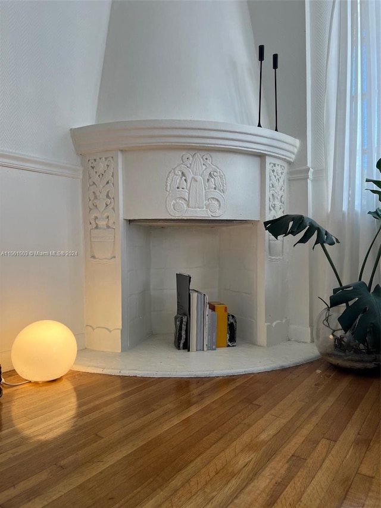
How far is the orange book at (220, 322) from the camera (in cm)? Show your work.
Opposite edges: (216, 301), (225, 347)
True size ≈ 29.7 cm
Size in pixels = √((225 - 216)² + (347 - 301)²) = 47 px
Focal length ≈ 390 px
Distance from the camera = focal length × true size / size in pixels = 390 × 29.7 / 47 = 246.4 cm
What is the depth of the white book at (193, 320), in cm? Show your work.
Opposite edges: (193, 290), (192, 352)
True size ≈ 37.6 cm
Size in pixels = √((193 - 192)² + (352 - 290)²) = 62 px
Distance from the camera = focal length × true size / size in pixels = 390 × 37.6 / 62 = 236.5 cm
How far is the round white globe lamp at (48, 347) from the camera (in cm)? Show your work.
Opposite edges: (11, 351), (77, 351)
True size ≈ 30.5 cm
Size in pixels = 77 - 11 = 66 px
Distance from the camera = focal length × true size / size in pixels = 390 × 30.5 / 66 = 180.2 cm
